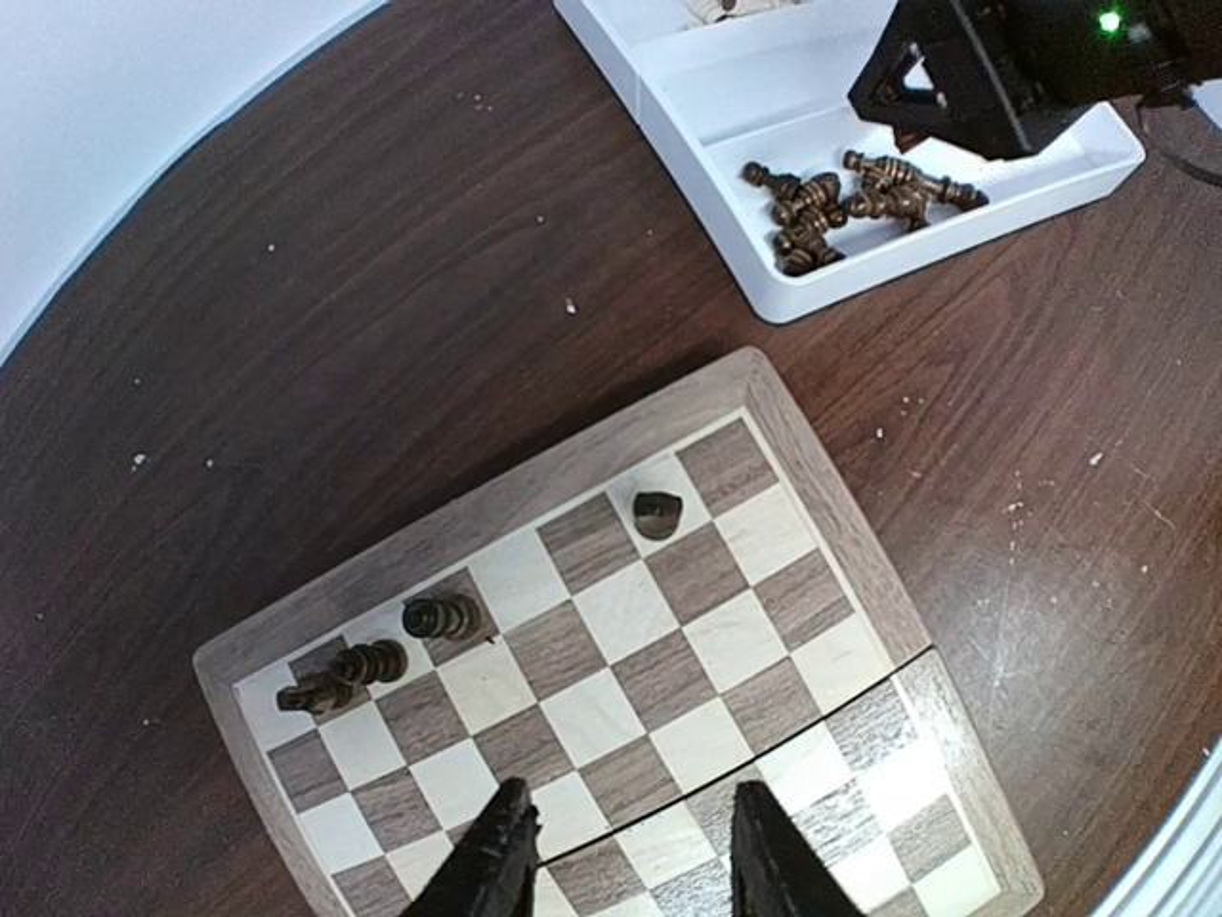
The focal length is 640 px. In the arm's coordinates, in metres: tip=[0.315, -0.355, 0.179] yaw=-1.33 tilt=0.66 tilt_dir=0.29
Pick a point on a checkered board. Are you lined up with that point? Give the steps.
Checkered board: pixel (634, 667)
Where the gripper would land if lowered straight down: (647, 708)
Offset right in the picture ≈ -0.005 m
Offset up in the picture ≈ 0.016 m
Picture right, in the arm's axes = (cos(yaw), sin(yaw)) = (cos(-1.33), sin(-1.33)) = (0.238, -0.971)
Picture up, in the arm's axes = (-sin(yaw), cos(yaw)) = (0.971, 0.238)
Move = offset right × picture right + offset up × picture up = -0.005 × (0.238, -0.971) + 0.016 × (0.971, 0.238) = (0.014, 0.009) m
Goal = tip + move = (0.315, -0.355) + (0.014, 0.009) = (0.329, -0.346) m
Distance to move = √(0.014² + 0.009²) = 0.017 m
Lined up (within 0.02 m)? 0.017 < 0.02, so yes
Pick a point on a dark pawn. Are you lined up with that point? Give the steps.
Dark pawn: pixel (655, 511)
Where the gripper would land if lowered straight down: (647, 708)
Offset right in the picture ≈ 0.002 m
Offset up in the picture ≈ 0.068 m
Picture right, in the arm's axes = (cos(yaw), sin(yaw)) = (cos(-1.33), sin(-1.33)) = (0.238, -0.971)
Picture up, in the arm's axes = (-sin(yaw), cos(yaw)) = (0.971, 0.238)
Move = offset right × picture right + offset up × picture up = 0.002 × (0.238, -0.971) + 0.068 × (0.971, 0.238) = (0.067, 0.014) m
Goal = tip + move = (0.315, -0.355) + (0.067, 0.014) = (0.382, -0.341) m
Distance to move = √(0.067² + 0.014²) = 0.068 m
Lined up (within 0.02 m)? 0.068 ≥ 0.02, so no
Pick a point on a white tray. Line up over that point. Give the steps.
White tray: pixel (753, 86)
Where the gripper would land if lowered straight down: (647, 708)
Offset right in the picture ≈ 0.058 m
Offset up in the picture ≈ 0.313 m
Picture right, in the arm's axes = (cos(yaw), sin(yaw)) = (cos(-1.33), sin(-1.33)) = (0.238, -0.971)
Picture up, in the arm's axes = (-sin(yaw), cos(yaw)) = (0.971, 0.238)
Move = offset right × picture right + offset up × picture up = 0.058 × (0.238, -0.971) + 0.313 × (0.971, 0.238) = (0.318, 0.018) m
Goal = tip + move = (0.315, -0.355) + (0.318, 0.018) = (0.633, -0.337) m
Distance to move = √(0.318² + 0.018²) = 0.319 m
Lined up before the move (within 0.02 m)? 0.319 ≥ 0.02, so no
